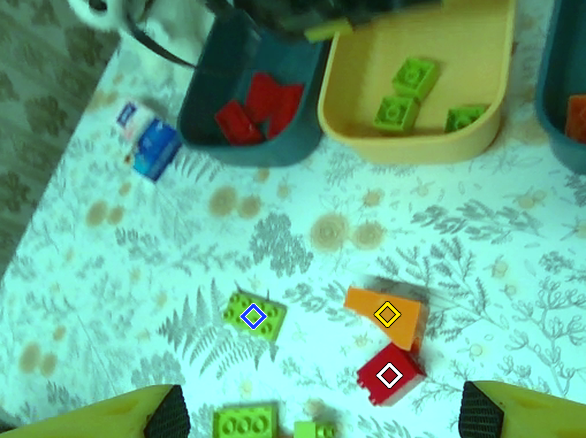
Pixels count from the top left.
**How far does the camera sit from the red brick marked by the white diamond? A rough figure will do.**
Approx. 13 inches

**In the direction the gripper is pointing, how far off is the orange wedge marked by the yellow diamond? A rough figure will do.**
Approx. 9 inches

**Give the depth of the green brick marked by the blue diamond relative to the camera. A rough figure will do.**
Approx. 17 inches

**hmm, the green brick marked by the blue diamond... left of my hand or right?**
Left

